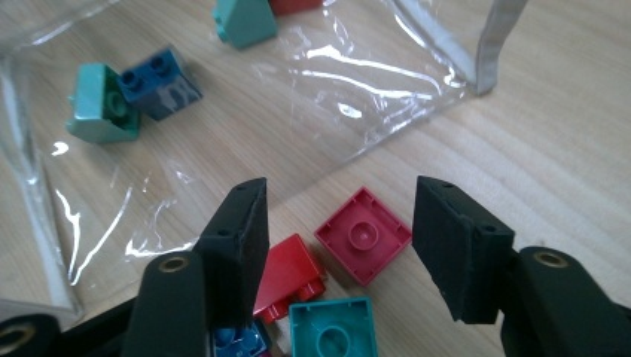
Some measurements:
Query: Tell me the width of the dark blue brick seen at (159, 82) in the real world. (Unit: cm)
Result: Something like 3.3 cm.
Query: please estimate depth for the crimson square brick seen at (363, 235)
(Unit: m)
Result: It's 0.145 m away.
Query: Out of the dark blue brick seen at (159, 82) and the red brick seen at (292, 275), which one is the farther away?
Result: The dark blue brick is the farther one.
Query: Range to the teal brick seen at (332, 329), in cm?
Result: It's about 12.4 cm away.
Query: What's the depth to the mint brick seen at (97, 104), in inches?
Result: About 6.4 in from the camera.
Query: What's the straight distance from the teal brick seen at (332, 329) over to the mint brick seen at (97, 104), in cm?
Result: Approximately 15.6 cm.
